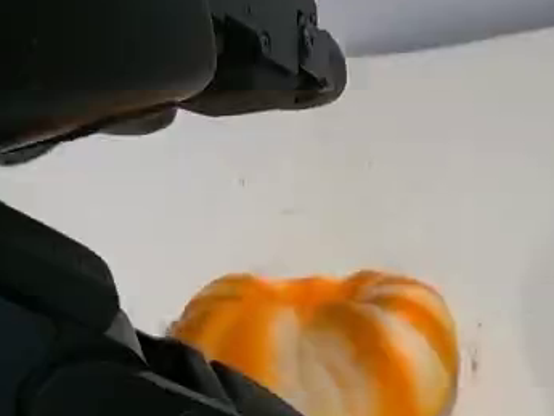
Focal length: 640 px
> Find out if pixel x=419, y=267 is farther than 20 inches from the camera
Return a boolean.
false
> What is the depth value of pixel x=344, y=31? Roughly is fine.
21 inches
> How far is pixel x=288, y=330 located from pixel x=513, y=415? Roughly is fine.
3 inches
> the depth at pixel x=288, y=330? Roughly is fine.
8 inches
> Checking: how far is pixel x=472, y=71 from my camera right now? Roughly is fine.
18 inches
